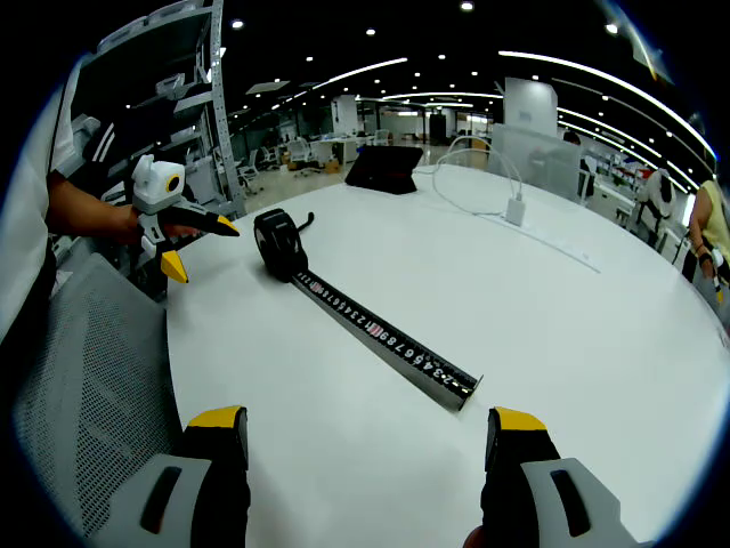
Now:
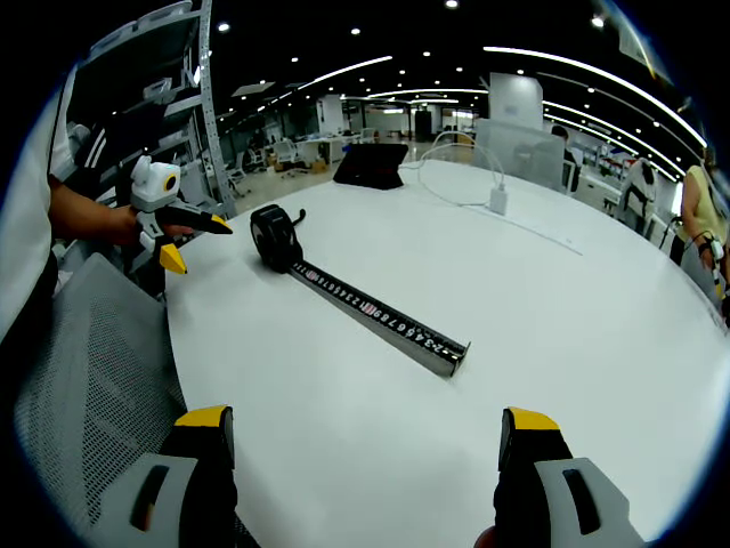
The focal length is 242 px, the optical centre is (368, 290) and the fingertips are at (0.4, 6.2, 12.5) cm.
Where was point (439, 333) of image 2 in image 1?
[449, 363]
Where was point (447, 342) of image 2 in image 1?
[457, 374]
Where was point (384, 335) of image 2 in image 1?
[391, 360]
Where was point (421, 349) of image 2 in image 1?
[429, 380]
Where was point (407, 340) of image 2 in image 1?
[415, 369]
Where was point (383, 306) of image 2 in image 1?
[391, 328]
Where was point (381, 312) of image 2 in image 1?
[388, 334]
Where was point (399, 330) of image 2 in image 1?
[407, 356]
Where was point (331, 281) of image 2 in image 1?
[336, 295]
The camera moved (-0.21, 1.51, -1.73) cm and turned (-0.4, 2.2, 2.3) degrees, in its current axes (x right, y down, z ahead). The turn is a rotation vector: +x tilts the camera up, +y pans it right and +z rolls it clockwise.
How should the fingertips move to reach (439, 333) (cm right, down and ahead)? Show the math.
Match in image 1: (449, 363)
Lens distortion: too large to triangulate
Depth by eye ≈ 19.7 cm
Right of the camera ≈ 6.0 cm
Down from the camera ≈ 3.7 cm
From the fingertips = (right, down, depth) − fingertips = (6.0, 3.7, 19.7) − (0.4, 6.2, 12.5) = (5.6, -2.5, 7.2) cm
Would closing now pinch that exact spot? no
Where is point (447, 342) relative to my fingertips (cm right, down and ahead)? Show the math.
Match in image 1: (457, 374)
Lens distortion: too large to triangulate
Depth by eye ≈ 18.9 cm
Right of the camera ≈ 6.5 cm
Down from the camera ≈ 4.3 cm
From the fingertips = (right, down, depth) − fingertips = (6.5, 4.3, 18.9) − (0.4, 6.2, 12.5) = (6.1, -1.9, 6.4) cm
Would closing now pinch that exact spot? no
